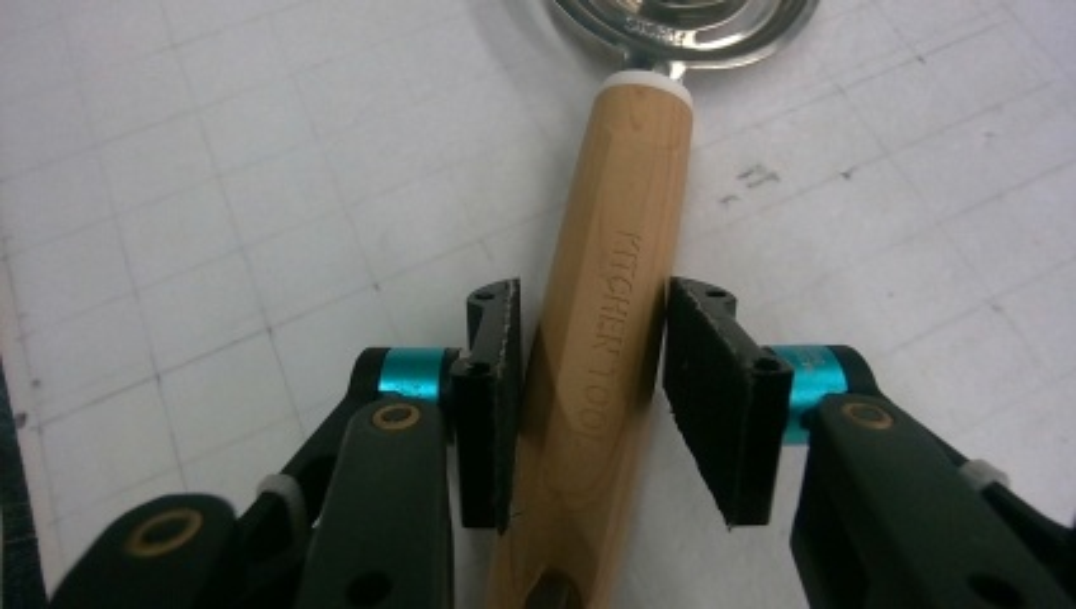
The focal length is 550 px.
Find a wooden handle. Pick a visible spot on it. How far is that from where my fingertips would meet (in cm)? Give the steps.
Where the fingertips would meet: pixel (580, 346), depth ≈ 11.2 cm
Wooden handle: pixel (592, 371), depth ≈ 8.4 cm
Ahead = object depth − fingertip depth = 8.4 − 11.2 = -2.8 cm
Right of the fingertips ≈ 0.0 cm
Down from the fingertips ≈ 0.2 cm
Straight-line distance = √(ahead² + right² + down²) = √((-2.8)² + 0.0² + 0.2²) = 2.8 cm
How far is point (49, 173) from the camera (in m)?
0.124
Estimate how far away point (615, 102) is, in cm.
10.0
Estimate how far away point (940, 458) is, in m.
0.056
